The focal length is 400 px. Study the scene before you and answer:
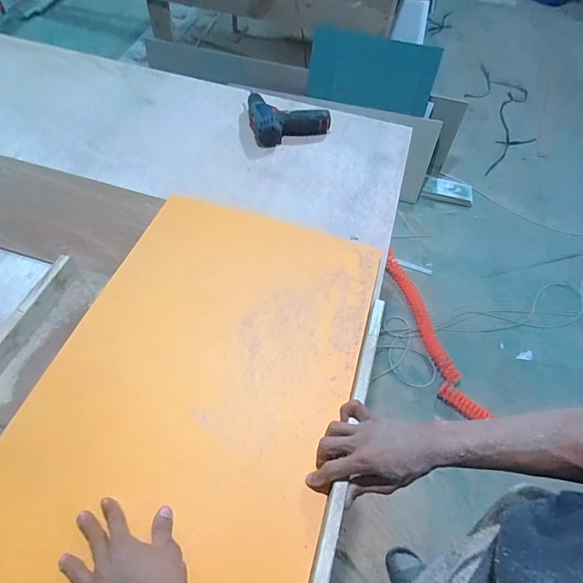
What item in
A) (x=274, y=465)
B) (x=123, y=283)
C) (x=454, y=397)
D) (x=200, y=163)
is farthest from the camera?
(x=454, y=397)

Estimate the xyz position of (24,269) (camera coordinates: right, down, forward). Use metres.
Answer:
(-0.465, -0.038, 0.693)

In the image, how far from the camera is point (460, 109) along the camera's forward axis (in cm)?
176.3

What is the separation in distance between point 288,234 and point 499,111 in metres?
2.138

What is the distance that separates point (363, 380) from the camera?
0.559 m

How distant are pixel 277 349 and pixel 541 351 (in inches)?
53.55

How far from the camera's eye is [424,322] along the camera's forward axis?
1581 mm

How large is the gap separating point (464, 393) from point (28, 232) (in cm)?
138.5

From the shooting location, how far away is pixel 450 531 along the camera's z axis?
1.173 m

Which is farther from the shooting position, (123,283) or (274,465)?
(123,283)

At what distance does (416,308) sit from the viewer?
5.323 ft

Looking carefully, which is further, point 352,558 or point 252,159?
point 352,558

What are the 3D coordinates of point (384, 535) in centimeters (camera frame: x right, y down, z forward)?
(27.3, 71.5, 116.9)

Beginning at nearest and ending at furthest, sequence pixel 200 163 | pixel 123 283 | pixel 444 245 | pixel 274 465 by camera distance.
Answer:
pixel 274 465
pixel 123 283
pixel 200 163
pixel 444 245

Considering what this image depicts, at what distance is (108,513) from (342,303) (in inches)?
17.23

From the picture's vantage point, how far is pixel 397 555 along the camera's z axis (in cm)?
114.7

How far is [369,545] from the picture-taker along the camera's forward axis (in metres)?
1.154

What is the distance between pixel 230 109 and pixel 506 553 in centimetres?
103.6

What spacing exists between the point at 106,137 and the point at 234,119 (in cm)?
30.4

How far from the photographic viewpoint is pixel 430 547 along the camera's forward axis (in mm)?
1156

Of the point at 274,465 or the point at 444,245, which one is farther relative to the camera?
the point at 444,245

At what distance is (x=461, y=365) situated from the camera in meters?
1.480

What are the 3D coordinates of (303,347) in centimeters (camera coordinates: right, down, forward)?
(1.8, 8.7, 61.8)
